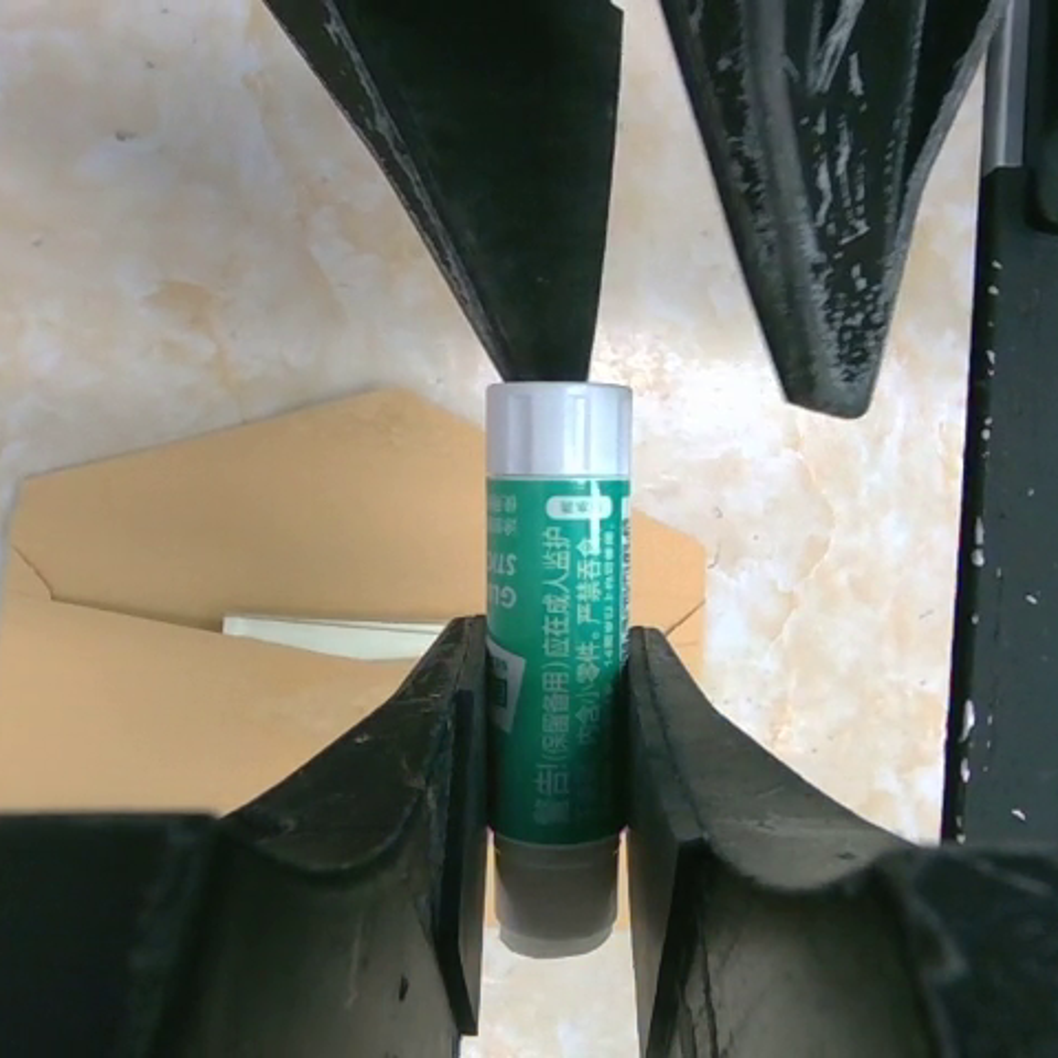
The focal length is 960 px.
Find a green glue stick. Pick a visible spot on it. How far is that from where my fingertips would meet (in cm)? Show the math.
Where the fingertips would meet: pixel (555, 653), depth ≈ 14.9 cm
Green glue stick: pixel (556, 419), depth ≈ 11.9 cm
Ahead = object depth - fingertip depth = 11.9 - 14.9 = -3.0 cm
Right of the fingertips ≈ 0.0 cm
Down from the fingertips ≈ -3.3 cm
Straight-line distance = √(ahead² + right² + down²) = √((-3.0)² + 0.0² + (-3.3)²) = 4.5 cm
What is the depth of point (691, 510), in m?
0.328
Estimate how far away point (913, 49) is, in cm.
10.5
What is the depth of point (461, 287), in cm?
12.9
